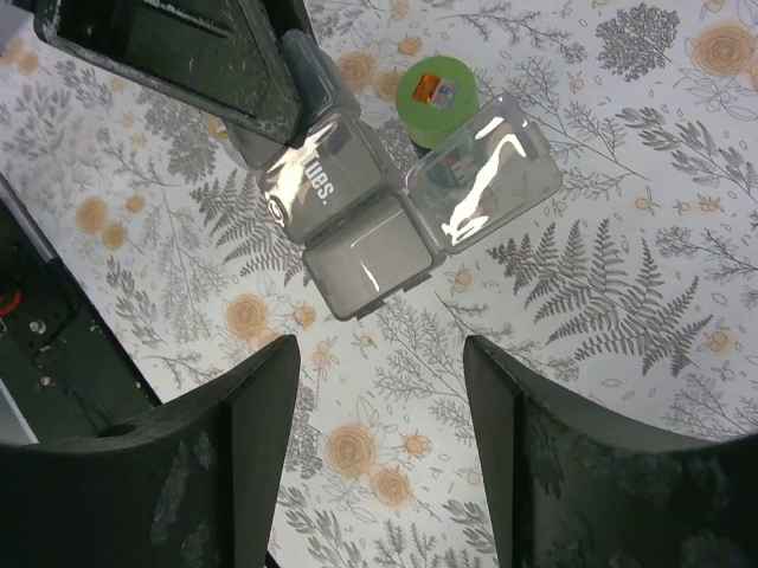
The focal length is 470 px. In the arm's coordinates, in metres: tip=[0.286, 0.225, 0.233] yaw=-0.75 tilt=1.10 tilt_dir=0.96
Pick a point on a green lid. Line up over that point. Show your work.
Green lid: pixel (435, 99)
Where the gripper would land: (460, 370)
Error right in the picture: about 0.006 m, ignoring height (the point only appears left of the landing spot because of the viewpoint)
Error up in the picture: about 0.155 m
Picture right, in the arm's axes = (cos(yaw), sin(yaw)) = (cos(-0.75), sin(-0.75)) = (0.732, -0.682)
Picture up, in the arm's axes = (-sin(yaw), cos(yaw)) = (0.682, 0.732)
Move = error right * picture right + error up * picture up = 0.006 * (0.732, -0.682) + 0.155 * (0.682, 0.732) = (0.110, 0.109) m
Target = tip + move = (0.286, 0.225) + (0.110, 0.109) = (0.396, 0.334) m
Length of the move = sqrt(0.110^2 + 0.109^2) = 0.155 m
Already lined up (within 0.02 m)? 0.155 >= 0.02, so no
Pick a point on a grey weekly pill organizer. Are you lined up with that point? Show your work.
Grey weekly pill organizer: pixel (374, 230)
Where the gripper would land: (460, 370)
Error right in the picture: about 0.005 m, ignoring height (the point only appears left of the landing spot because of the viewpoint)
Error up in the picture: about 0.033 m
Picture right, in the arm's axes = (cos(yaw), sin(yaw)) = (cos(-0.75), sin(-0.75)) = (0.732, -0.682)
Picture up, in the arm's axes = (-sin(yaw), cos(yaw)) = (0.682, 0.732)
Move = error right * picture right + error up * picture up = 0.005 * (0.732, -0.682) + 0.033 * (0.682, 0.732) = (0.026, 0.021) m
Target = tip + move = (0.286, 0.225) + (0.026, 0.021) = (0.312, 0.246) m
Length of the move = sqrt(0.026^2 + 0.021^2) = 0.033 m
Lined up (within 0.02 m)? 0.033 >= 0.02, so no
